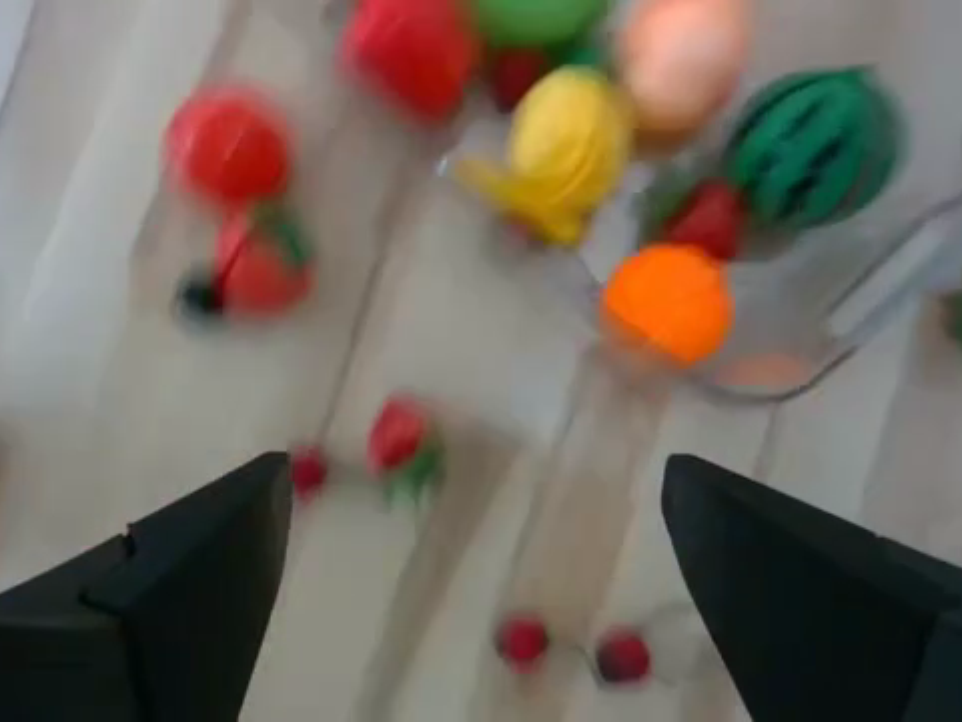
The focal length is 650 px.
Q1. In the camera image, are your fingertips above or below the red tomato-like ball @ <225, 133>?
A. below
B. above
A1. A

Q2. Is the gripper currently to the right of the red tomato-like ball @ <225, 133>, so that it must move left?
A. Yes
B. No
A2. A

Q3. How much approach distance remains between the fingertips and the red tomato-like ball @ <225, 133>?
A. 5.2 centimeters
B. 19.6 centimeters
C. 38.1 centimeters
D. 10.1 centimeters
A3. B

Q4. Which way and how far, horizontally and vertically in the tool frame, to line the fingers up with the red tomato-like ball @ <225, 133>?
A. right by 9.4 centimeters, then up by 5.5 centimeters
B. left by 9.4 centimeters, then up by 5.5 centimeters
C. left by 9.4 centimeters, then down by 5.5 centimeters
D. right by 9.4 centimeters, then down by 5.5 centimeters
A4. B

